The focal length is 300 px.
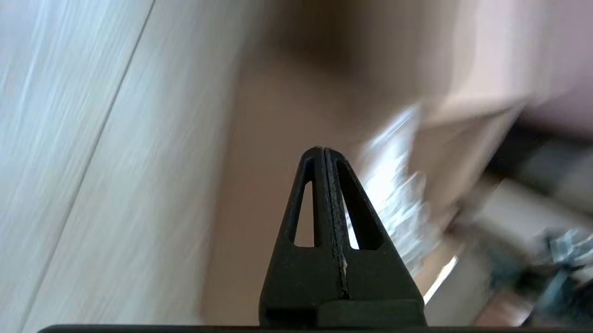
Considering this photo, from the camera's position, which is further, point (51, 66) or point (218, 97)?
point (218, 97)

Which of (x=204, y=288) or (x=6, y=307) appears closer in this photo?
(x=6, y=307)

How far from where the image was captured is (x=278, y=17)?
218 millimetres

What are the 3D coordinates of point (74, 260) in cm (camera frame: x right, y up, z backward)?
(-14.8, -6.0, -19.7)

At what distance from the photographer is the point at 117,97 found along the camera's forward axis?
0.551 ft

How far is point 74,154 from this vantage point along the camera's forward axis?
16.7cm

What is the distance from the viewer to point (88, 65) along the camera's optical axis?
0.496 feet

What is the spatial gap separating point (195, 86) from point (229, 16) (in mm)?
50

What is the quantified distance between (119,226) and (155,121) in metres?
0.081

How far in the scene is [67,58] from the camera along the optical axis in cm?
14.4

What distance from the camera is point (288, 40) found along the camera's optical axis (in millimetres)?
235

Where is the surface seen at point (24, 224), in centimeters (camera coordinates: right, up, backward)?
(-15.2, -3.0, -16.6)

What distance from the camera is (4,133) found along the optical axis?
0.141 metres

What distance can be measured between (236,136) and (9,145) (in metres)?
0.140

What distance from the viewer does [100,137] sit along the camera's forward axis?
0.172m

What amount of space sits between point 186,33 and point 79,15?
5.4cm
